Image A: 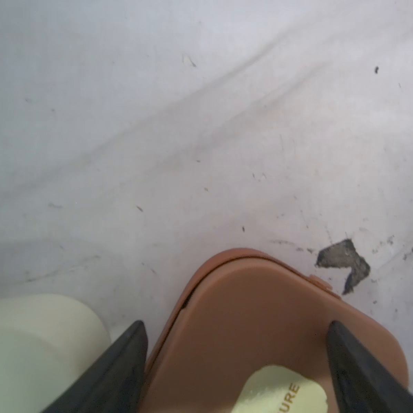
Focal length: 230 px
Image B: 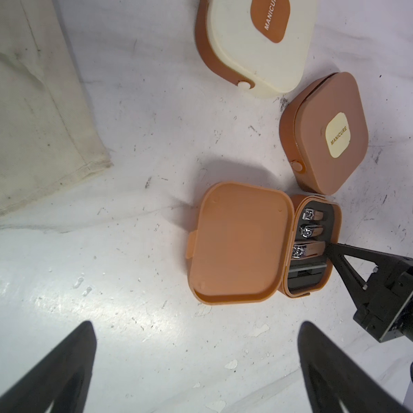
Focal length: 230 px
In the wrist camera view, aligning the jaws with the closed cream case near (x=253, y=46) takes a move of 4.4 centimeters right and 11.0 centimeters up.
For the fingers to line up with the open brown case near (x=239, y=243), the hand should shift 3.9 centimeters right.
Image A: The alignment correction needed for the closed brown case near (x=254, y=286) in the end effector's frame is 0.5 centimeters right and 2.1 centimeters up.
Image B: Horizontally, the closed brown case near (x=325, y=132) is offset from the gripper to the right.
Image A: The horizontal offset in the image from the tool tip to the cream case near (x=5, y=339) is 7.6 centimeters left.
